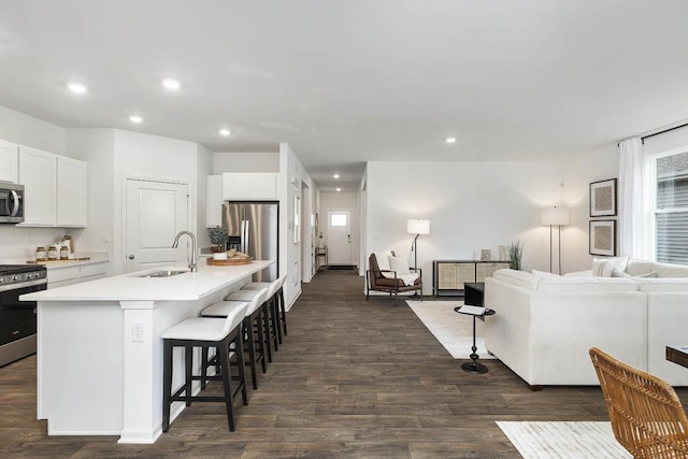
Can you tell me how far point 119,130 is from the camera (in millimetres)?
5004

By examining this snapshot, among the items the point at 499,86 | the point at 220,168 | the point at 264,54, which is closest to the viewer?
the point at 264,54

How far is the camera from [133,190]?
5.12 meters

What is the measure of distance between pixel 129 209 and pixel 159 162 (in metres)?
0.81

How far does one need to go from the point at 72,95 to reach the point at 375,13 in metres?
3.30

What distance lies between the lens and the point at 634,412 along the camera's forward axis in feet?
4.31

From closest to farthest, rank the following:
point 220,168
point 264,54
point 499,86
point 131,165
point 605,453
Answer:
point 605,453 < point 264,54 < point 499,86 < point 131,165 < point 220,168

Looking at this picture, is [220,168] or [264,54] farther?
[220,168]

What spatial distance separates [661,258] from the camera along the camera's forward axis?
5055mm

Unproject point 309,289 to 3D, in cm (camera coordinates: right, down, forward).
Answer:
(-76, 132, 798)

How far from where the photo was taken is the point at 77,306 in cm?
229

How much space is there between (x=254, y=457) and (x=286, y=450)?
0.60ft

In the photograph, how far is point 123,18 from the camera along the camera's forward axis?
7.64 feet

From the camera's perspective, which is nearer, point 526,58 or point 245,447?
point 245,447

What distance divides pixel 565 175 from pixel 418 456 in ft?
21.8

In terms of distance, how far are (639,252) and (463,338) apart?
3.07 metres

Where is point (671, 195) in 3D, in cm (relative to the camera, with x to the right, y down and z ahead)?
(441, -46, 492)

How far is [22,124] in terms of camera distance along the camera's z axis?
14.2ft

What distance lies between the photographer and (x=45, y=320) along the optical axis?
229 cm

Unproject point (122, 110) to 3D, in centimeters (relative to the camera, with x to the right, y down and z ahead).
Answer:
(-253, -136, 416)

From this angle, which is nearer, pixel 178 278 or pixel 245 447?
pixel 245 447

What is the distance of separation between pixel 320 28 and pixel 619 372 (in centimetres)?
246

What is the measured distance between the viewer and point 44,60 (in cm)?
294
